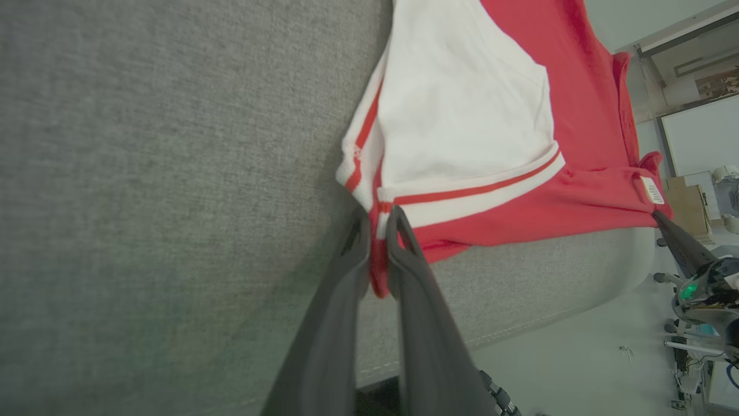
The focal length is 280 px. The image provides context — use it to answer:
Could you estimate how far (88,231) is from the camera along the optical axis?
71 millimetres

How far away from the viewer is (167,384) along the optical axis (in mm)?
81

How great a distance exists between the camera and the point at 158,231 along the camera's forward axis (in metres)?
0.080

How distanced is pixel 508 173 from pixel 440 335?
0.126 m

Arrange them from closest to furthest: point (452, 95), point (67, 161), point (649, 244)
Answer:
point (67, 161)
point (452, 95)
point (649, 244)

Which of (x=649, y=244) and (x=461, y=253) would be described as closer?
(x=461, y=253)

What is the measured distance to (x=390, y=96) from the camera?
122 mm

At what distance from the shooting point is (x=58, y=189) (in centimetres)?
6.7

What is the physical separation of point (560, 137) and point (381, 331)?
0.669 ft

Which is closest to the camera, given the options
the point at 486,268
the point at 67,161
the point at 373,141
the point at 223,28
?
the point at 67,161

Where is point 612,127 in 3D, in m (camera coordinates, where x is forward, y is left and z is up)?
(0.300, -0.267, 0.079)

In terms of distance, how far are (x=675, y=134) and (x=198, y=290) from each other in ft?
15.097

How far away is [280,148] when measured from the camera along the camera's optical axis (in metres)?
0.099

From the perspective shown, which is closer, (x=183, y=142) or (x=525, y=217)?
(x=183, y=142)

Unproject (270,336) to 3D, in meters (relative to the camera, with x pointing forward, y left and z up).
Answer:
(0.098, 0.035, -0.048)

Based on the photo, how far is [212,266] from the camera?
0.287ft

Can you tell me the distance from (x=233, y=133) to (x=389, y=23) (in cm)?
9.1

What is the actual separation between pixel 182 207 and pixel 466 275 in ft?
0.458

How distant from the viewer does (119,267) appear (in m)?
0.075

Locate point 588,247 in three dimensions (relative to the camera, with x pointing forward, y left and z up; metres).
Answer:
(0.261, -0.207, -0.046)

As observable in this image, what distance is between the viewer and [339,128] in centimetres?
11.2

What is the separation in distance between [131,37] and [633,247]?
511 millimetres

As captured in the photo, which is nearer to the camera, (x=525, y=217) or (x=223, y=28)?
(x=223, y=28)
